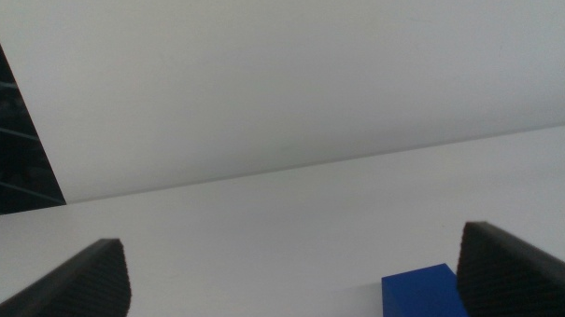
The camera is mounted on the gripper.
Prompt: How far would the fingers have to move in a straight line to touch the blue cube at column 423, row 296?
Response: About 194 millimetres

